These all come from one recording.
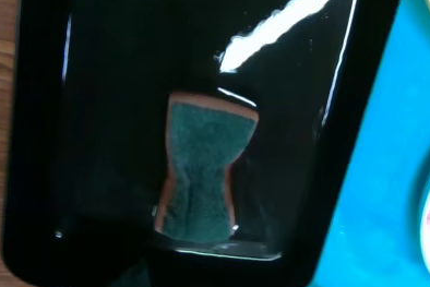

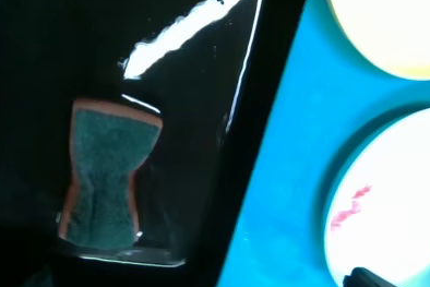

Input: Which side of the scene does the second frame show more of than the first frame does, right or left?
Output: right
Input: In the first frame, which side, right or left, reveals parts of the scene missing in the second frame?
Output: left
